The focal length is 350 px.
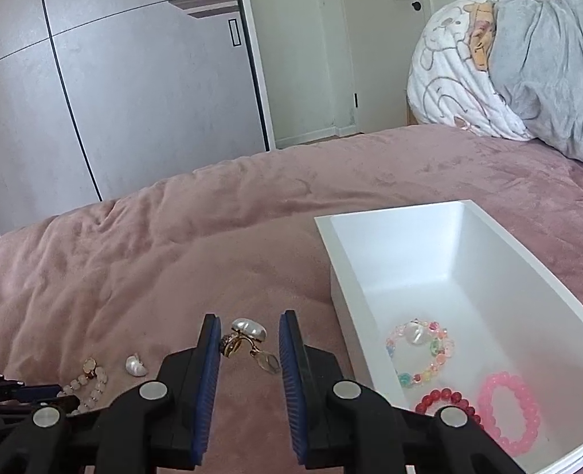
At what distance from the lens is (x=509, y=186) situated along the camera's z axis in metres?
0.544

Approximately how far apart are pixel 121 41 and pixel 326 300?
5.079 ft

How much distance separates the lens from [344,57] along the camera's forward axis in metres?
2.326

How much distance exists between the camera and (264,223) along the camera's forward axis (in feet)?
1.657

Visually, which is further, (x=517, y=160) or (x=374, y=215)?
(x=517, y=160)

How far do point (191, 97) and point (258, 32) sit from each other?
2.805 feet

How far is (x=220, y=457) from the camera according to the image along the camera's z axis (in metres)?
0.233

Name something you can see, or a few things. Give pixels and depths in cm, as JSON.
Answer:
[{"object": "wardrobe", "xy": [92, 58], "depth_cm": 127.2}, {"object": "white box", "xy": [538, 276], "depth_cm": 23.9}]

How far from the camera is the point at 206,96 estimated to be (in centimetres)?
157.8

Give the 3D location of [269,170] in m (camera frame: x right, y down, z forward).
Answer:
(-0.037, -0.117, 0.608)

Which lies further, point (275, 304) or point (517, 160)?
point (517, 160)

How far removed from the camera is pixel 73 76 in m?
1.271

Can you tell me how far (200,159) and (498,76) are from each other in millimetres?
1416

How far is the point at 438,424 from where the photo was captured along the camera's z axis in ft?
0.215

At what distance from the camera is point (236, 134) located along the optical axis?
1724mm

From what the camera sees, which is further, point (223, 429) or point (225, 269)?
point (225, 269)

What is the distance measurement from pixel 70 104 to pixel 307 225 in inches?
57.58

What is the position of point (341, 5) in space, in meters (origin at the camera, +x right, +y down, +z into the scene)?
(0.402, -1.637, 2.111)
